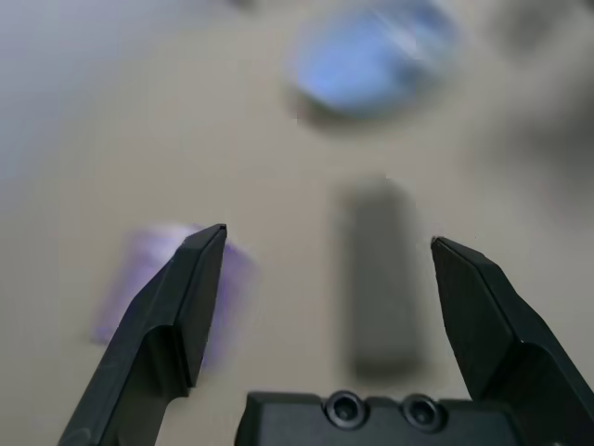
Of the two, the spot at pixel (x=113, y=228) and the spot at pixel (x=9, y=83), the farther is the spot at pixel (x=9, y=83).
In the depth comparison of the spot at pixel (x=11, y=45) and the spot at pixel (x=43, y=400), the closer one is the spot at pixel (x=43, y=400).
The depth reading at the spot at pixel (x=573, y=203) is 10.4 inches.
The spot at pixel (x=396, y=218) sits 12.7 inches from the camera.
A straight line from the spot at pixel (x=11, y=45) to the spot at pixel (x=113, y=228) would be 29.9 inches long.
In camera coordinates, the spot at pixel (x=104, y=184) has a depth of 22.8 inches.
